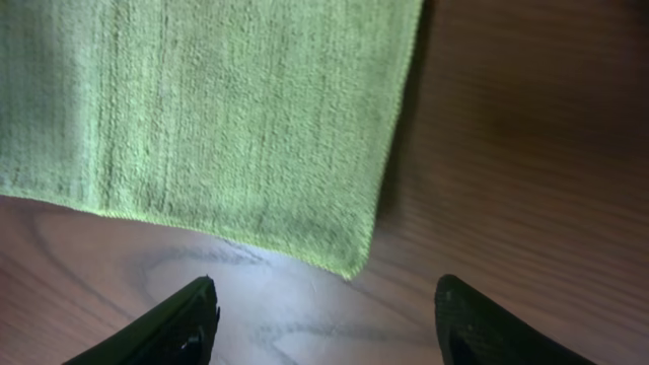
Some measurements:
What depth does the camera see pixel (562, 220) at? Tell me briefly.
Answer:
The scene depth at pixel (562, 220) is 0.152 meters.
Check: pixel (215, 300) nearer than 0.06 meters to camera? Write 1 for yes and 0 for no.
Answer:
0
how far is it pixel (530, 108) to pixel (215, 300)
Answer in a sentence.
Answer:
The vector from pixel (530, 108) to pixel (215, 300) has a length of 0.153 meters.
